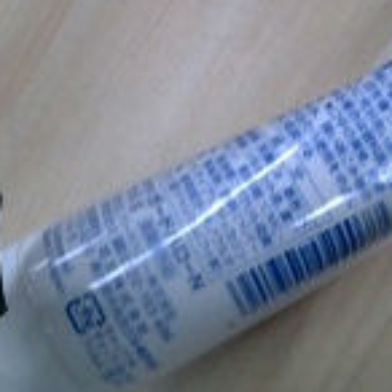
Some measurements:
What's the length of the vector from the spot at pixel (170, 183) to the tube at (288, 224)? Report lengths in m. ~0.024m.
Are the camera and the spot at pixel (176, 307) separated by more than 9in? Nope.
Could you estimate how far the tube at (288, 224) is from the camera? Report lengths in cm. ~10.9cm.
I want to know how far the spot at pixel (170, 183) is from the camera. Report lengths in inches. ~4.4in.
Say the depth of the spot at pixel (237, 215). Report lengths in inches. ~4.3in.
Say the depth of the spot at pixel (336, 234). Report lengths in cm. ~11.2cm.
